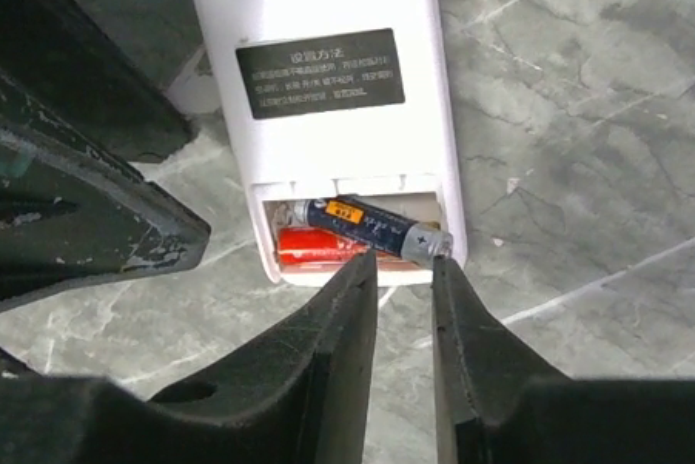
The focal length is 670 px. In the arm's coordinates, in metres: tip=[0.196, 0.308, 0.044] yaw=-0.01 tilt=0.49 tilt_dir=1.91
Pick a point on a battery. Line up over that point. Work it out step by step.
Battery: at (390, 233)
Going straight down, the gripper lands at: (413, 243)
Gap right in the picture: about -0.005 m
Gap up in the picture: about 0.002 m
Picture right, in the arm's axes = (cos(yaw), sin(yaw)) = (cos(-0.01), sin(-0.01)) = (1.000, -0.010)
Picture up, in the arm's axes = (-sin(yaw), cos(yaw)) = (0.010, 1.000)
Move = gap right * picture right + gap up * picture up = -0.005 * (1.000, -0.010) + 0.002 * (0.010, 1.000) = (-0.005, 0.002) m
New position = tip + move = (0.196, 0.308) + (-0.005, 0.002) = (0.191, 0.310) m
Distance to move = sqrt((-0.005)^2 + 0.002^2) = 0.005 m
Already lined up (within 0.02 m)? 0.005 < 0.02, so yes
